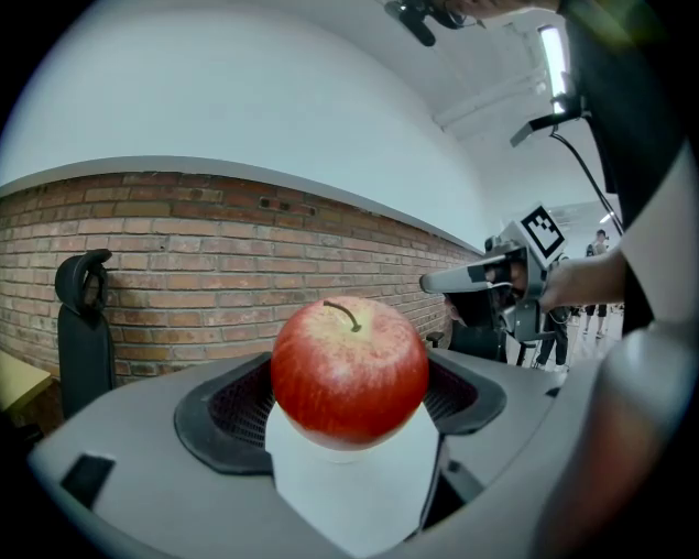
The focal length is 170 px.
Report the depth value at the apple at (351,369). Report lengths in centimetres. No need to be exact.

5

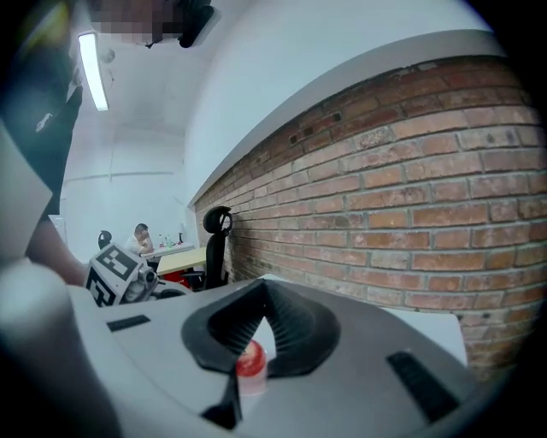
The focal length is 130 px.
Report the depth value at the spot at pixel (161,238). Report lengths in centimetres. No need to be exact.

151

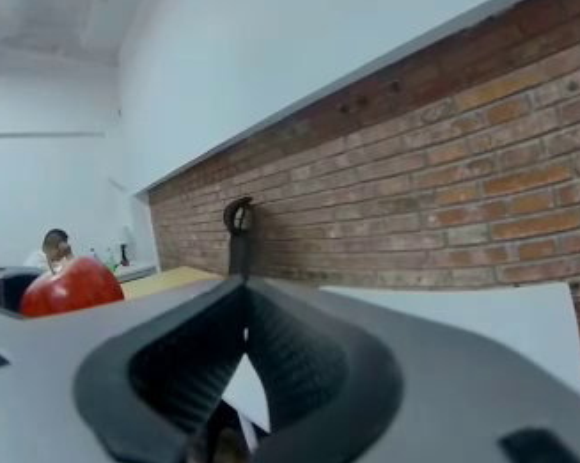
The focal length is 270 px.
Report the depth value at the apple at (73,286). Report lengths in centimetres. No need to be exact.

15

